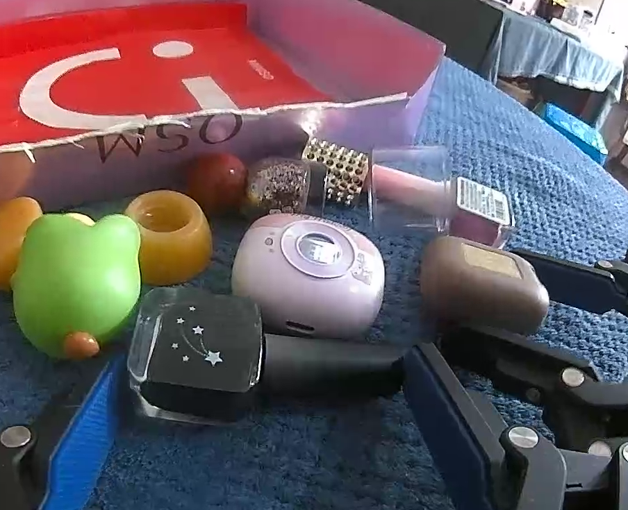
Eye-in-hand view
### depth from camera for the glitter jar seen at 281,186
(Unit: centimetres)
16.4 centimetres

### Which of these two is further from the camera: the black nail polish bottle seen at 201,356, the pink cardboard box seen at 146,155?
the pink cardboard box

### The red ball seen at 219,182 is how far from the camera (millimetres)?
163 millimetres

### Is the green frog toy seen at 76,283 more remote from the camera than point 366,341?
no

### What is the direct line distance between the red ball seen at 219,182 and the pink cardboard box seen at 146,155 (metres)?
0.031 metres

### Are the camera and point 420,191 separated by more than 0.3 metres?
no

